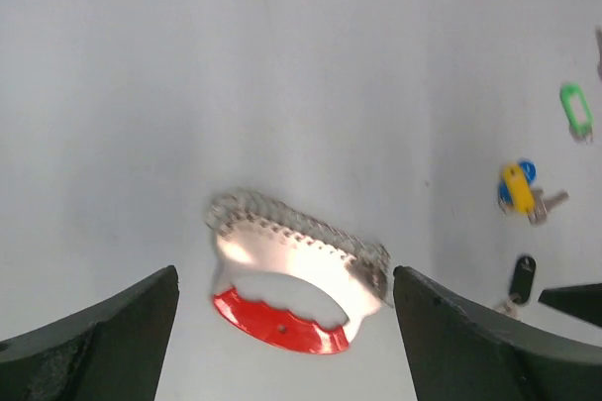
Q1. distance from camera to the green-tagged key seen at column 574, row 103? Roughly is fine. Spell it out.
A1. thirty-seven centimetres

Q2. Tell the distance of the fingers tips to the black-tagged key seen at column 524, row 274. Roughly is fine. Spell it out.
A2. thirty-one centimetres

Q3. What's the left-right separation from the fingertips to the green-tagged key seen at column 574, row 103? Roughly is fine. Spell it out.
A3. twenty-eight centimetres right

